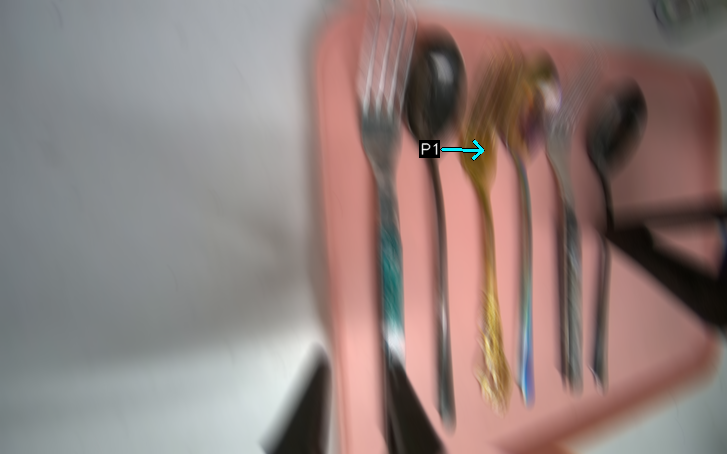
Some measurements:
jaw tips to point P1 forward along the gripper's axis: 10 cm
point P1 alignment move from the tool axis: Right by 8 cm; up by 5 cm
